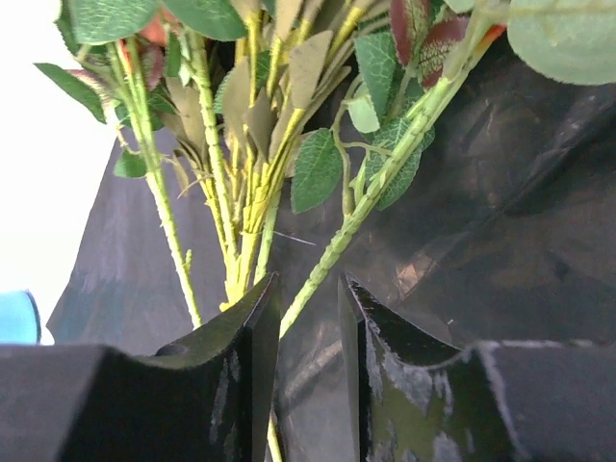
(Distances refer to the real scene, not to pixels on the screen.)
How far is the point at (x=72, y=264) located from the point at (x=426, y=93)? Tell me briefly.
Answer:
Looks like 44.9 cm.
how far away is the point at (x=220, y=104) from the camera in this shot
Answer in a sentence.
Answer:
The point at (x=220, y=104) sits about 16.3 cm away.
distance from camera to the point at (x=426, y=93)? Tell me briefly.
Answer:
Estimated at 11.7 cm.
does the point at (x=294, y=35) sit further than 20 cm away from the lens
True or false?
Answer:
False.
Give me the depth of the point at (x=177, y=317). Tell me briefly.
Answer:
About 29.8 cm.
